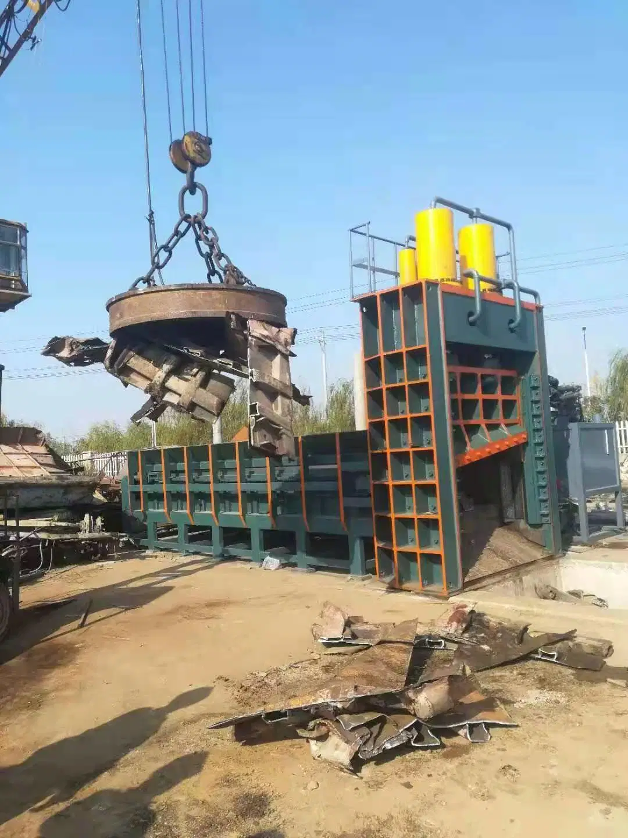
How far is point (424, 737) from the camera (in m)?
3.682
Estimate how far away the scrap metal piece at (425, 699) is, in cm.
380.9
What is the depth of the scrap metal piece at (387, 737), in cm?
364.5
